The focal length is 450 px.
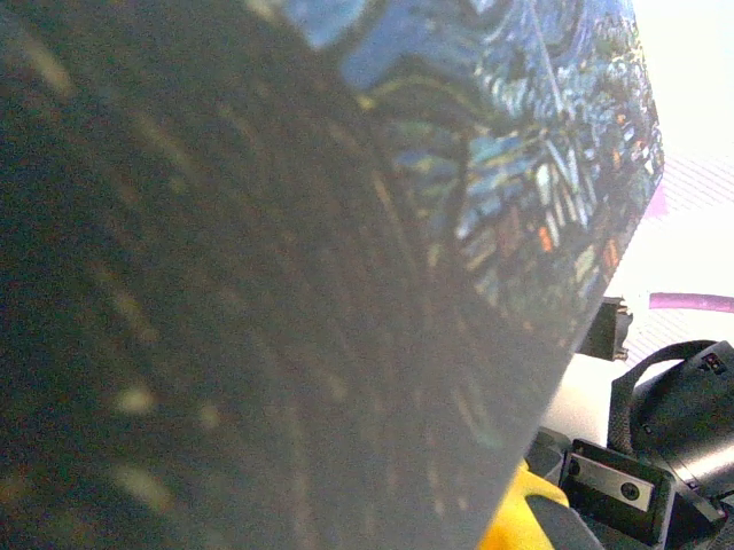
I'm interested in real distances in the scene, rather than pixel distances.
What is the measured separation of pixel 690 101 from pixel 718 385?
0.572 meters

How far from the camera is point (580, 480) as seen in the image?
167mm

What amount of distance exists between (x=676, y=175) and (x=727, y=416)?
1.751 ft

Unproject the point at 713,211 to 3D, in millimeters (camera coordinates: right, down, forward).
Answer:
(472, -87, 594)

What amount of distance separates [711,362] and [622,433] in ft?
0.173

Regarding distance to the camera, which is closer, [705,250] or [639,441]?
[639,441]

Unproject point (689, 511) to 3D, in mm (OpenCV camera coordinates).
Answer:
(155, 111, 210)

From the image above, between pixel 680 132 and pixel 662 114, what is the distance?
0.035 meters

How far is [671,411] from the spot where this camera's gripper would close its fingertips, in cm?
18.6

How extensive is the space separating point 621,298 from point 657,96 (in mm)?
604

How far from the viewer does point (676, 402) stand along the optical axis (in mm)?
208

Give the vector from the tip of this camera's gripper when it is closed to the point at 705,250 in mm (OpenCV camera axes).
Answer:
(462, -70, 504)

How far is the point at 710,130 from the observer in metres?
0.597

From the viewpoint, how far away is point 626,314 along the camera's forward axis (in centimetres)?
16.4

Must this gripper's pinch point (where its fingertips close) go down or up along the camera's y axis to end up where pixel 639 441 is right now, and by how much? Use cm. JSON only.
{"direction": "down", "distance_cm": 4.3}

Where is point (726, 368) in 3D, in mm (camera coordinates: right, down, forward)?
(166, 42, 202)

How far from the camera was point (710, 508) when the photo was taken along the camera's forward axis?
0.675ft

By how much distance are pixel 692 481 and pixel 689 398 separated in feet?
0.120

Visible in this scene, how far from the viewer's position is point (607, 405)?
17.1cm

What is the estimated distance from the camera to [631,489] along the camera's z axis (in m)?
0.159

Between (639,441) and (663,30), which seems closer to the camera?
(639,441)

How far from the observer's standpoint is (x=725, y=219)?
59.1 cm

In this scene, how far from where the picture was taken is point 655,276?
614 mm
